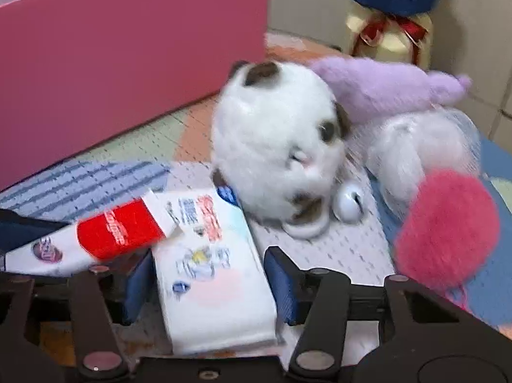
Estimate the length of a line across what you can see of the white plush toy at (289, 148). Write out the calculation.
Real size ≈ 6.7 cm
Opposite edges: (211, 150), (346, 148)
Apparent size = √((346 − 211)² + (150 − 148)²) = 135 px
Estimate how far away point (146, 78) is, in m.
0.246
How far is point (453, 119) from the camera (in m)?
0.164
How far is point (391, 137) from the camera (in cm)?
18.6
